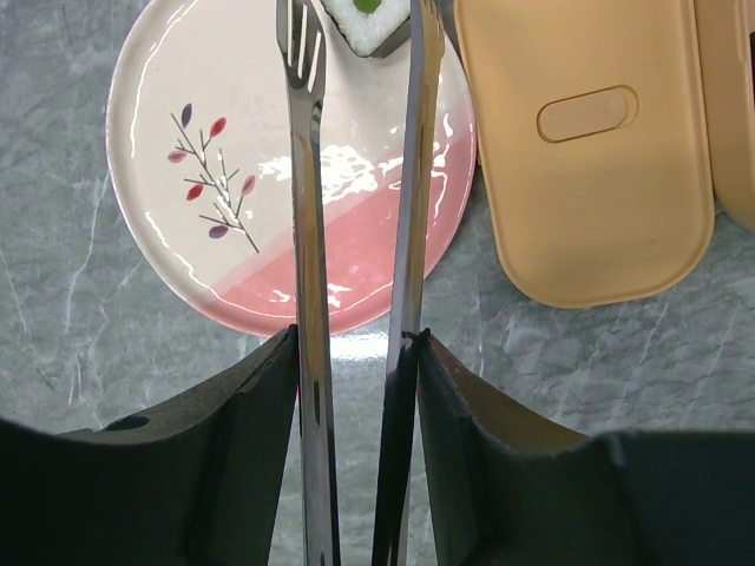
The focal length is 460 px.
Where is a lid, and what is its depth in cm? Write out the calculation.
Pixel: (590, 152)
Edges: (482, 158), (707, 134)
Size in pixels = √((707 − 482)² + (158 − 134)²) = 226 px
True size ≈ 10.2 cm
Depth = focal length × true size ÷ size in pixels = 460 × 10.2 ÷ 226 = 20.8 cm
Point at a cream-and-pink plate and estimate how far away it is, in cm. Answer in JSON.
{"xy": [177, 272], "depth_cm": 27.9}
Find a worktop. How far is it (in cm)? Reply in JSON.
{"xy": [71, 354], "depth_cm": 31.9}
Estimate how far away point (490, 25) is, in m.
0.222
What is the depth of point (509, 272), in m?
0.240
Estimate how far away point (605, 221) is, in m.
0.231
